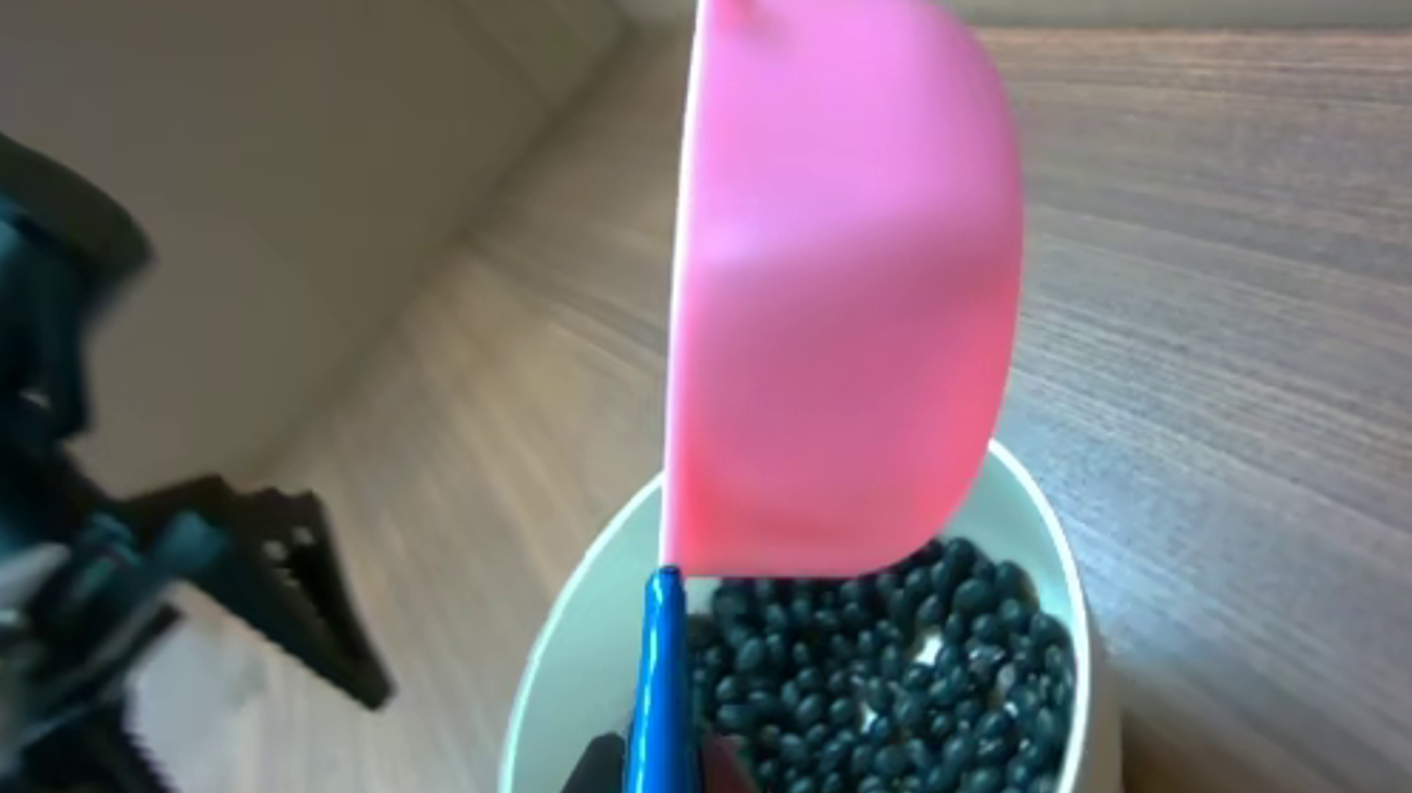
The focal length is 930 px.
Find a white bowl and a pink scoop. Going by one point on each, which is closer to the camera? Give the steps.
White bowl: at (572, 703), depth: about 29.4 cm
Pink scoop: at (850, 206), depth: about 9.1 cm
Depths: 9.1 < 29.4
Answer: pink scoop
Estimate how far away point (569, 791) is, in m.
0.077
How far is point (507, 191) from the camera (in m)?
0.891
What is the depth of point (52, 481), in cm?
29.1
